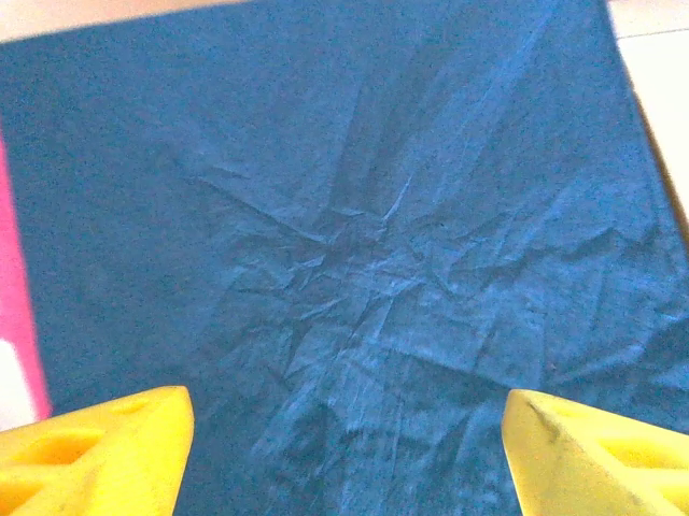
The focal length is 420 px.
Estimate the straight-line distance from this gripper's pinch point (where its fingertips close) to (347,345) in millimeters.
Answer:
31

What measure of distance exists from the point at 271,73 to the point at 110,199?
6.6cm

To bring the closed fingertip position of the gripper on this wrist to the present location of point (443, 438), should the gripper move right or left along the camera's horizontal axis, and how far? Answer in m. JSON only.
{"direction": "right", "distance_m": 0.026}

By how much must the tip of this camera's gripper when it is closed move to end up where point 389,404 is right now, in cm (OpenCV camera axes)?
(1.2, 0.8, 2.6)

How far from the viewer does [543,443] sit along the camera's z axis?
7.7cm

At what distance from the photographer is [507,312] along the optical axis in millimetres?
117

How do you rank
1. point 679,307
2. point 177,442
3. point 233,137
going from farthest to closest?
point 233,137 > point 679,307 > point 177,442

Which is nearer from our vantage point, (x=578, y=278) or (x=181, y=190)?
(x=578, y=278)

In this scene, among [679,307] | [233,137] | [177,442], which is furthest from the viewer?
[233,137]

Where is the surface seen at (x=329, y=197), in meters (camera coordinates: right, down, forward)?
(-0.004, -0.019, 0.129)

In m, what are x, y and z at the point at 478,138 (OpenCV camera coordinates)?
(0.040, -0.035, 0.123)

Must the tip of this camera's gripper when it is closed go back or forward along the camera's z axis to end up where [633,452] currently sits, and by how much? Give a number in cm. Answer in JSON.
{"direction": "back", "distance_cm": 2.2}

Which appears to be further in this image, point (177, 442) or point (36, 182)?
point (36, 182)

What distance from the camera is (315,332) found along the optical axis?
0.413 feet

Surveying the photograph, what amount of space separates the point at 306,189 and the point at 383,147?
2.7cm

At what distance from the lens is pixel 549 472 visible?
75 millimetres

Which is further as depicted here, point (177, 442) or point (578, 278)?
point (578, 278)

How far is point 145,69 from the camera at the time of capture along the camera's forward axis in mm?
137

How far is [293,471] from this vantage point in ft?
0.40

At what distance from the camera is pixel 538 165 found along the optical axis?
118 mm

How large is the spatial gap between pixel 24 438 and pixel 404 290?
9.1 cm

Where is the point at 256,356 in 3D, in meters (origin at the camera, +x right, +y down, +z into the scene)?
(-0.026, 0.030, 0.128)

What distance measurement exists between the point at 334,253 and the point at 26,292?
10.4cm

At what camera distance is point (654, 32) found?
0.507 ft

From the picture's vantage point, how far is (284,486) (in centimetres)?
12.2

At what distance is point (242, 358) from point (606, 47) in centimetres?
14.0

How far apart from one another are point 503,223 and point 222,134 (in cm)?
9.0
